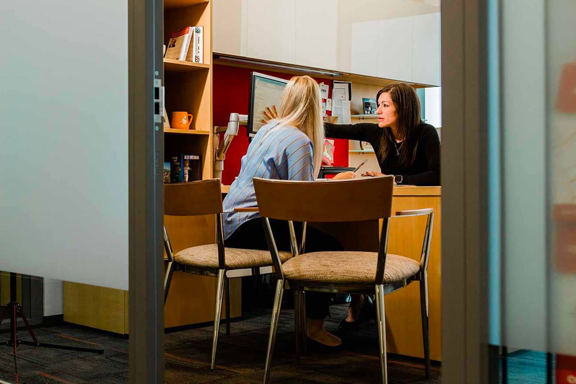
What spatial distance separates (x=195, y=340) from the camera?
310cm

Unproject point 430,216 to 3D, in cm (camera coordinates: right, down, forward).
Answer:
(52, 9, 231)

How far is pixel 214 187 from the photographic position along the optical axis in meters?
2.55

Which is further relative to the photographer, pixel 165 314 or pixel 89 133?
pixel 165 314

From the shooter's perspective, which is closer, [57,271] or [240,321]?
[57,271]

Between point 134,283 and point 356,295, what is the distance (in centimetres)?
198

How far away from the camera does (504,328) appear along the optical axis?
1.10 m

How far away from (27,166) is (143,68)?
72cm

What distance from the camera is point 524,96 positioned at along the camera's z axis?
3.53 feet

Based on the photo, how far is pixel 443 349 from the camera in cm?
117

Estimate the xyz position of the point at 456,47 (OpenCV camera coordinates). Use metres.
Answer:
(0.30, -0.26, 1.14)

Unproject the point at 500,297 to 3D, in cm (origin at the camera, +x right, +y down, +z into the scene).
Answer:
(37, 18, 110)

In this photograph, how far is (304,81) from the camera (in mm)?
3098

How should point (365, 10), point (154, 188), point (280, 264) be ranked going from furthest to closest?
1. point (365, 10)
2. point (280, 264)
3. point (154, 188)

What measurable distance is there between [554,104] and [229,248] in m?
1.95

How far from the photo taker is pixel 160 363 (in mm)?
1686

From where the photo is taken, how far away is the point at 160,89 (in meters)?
1.69

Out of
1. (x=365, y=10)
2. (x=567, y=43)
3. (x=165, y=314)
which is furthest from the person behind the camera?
(x=365, y=10)

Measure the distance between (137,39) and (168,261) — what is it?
1318 millimetres

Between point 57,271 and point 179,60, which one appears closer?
point 57,271

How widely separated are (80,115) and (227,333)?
166 centimetres

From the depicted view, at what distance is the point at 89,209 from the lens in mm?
1840

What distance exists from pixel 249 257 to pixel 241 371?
46 cm
